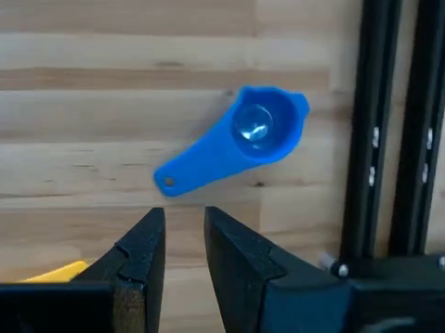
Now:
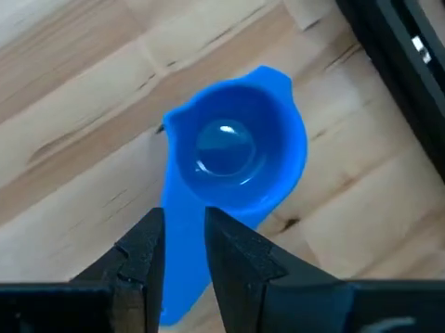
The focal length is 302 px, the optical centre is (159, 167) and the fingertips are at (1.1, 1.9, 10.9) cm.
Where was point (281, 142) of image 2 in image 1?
[285, 136]
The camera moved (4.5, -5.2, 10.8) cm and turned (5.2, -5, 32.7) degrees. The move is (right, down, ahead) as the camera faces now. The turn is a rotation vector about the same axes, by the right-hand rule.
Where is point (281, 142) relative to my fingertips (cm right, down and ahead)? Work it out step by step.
Same point in image 1: (285, 136)
Lens distortion: small
Corrected for the turn = (285, 136) rotated by (-5.2, 5, -32.7) degrees = (283, 90)
Parallax in y = 90 − 142 = -52 px
Pixels from centre = 90 − 167 = -77 px
Depth = (focal length × move down − pixels from centre × move ahead) / parallax = (302 × (-5.2) − (-77) × 10.8) / (-52) = (-1570.4 − (-831.6)) / (-52) = -738.8 / (-52) = 14.2 cm
Right of the camera = (x − centre x) × depth / focal length = (281 − 159) × 14.2 / 302 = 5.7 cm
Down from the camera = (y − centre y) × depth / focal length = (142 − 167) × 14.2 / 302 = -1.2 cm
From the fingertips = (right, down, depth) − fingertips = (5.7, -1.2, 14.2) − (1.1, 1.9, 10.9) = (4.6, -3.1, 3.3) cm
Is that point where the fingertips would close? no
